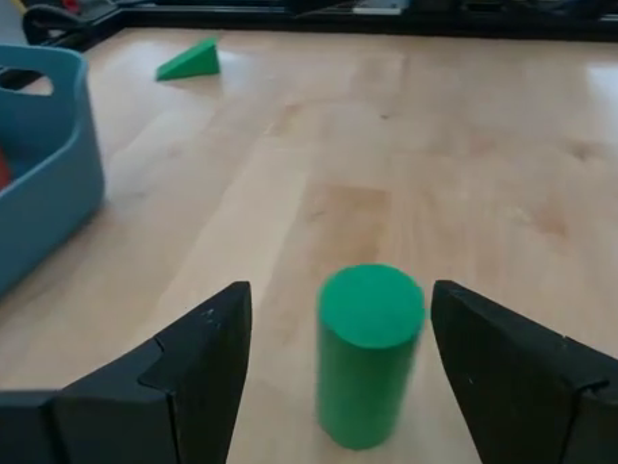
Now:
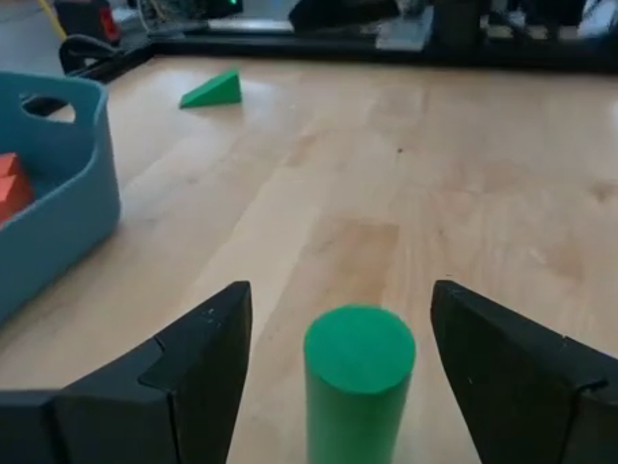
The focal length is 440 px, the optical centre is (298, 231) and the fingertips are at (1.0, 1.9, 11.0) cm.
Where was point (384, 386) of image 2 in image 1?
[397, 340]
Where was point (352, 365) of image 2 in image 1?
[364, 321]
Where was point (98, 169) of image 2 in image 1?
[80, 144]
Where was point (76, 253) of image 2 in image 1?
[62, 231]
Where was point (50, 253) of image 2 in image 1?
[37, 232]
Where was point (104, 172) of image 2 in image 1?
[87, 147]
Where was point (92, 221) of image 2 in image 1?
[76, 198]
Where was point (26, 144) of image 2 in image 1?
[0, 119]
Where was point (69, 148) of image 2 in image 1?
[48, 122]
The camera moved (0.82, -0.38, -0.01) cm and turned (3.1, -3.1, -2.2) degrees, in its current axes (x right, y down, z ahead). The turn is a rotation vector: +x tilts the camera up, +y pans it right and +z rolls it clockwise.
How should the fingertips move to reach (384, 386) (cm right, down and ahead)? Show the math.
Match in image 1: (397, 340)
Lens distortion: small
Without the rotation = (397, 340) rotated by (-3.1, 3.1, 2.2) degrees = (419, 372)
Parallax in x = 419 − 384 = 35 px
Pixels from centre = 419 − 298 = 121 px
Depth = (focal length × move right − pixels from centre × move ahead) / parallax = (440 × 0.82 − 121 × (-0.01)) / 35 = (360.8 − (-1.21)) / 35 = 362.01 / 35 = 10.3 cm
Right of the camera = (x − centre x) × depth / focal length = (384 − 298) × 10.3 / 440 = 2.0 cm
Down from the camera = (y − centre y) × depth / focal length = (386 − 231) × 10.3 / 440 = 3.6 cm
Offset = (right, down, depth) − fingertips = (2.0, 3.6, 10.3) − (1.0, 1.9, 11.0) = (1.0, 1.7, -0.7) cm
Would closing now pinch that exact spot? maybe
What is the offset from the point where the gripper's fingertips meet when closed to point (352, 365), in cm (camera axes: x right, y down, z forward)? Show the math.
Match in image 1: (364, 321)
Lens distortion: small
Without the rotation = (364, 321) rotated by (-3.1, 3.1, 2.2) degrees = (386, 350)
Parallax in x = 386 − 352 = 34 px
Pixels from centre = 386 − 298 = 88 px
Depth = (focal length × move right − pixels from centre × move ahead) / parallax = (440 × 0.82 − 88 × (-0.01)) / 34 = (360.8 − (-0.88)) / 34 = 361.68 / 34 = 10.6 cm
Right of the camera = (x − centre x) × depth / focal length = (352 − 298) × 10.6 / 440 = 1.3 cm
Down from the camera = (y − centre y) × depth / focal length = (365 − 231) × 10.6 / 440 = 3.2 cm
Offset = (right, down, depth) − fingertips = (1.3, 3.2, 10.6) − (1.0, 1.9, 11.0) = (0.3, 1.3, -0.4) cm
Would closing now pinch that exact spot? maybe
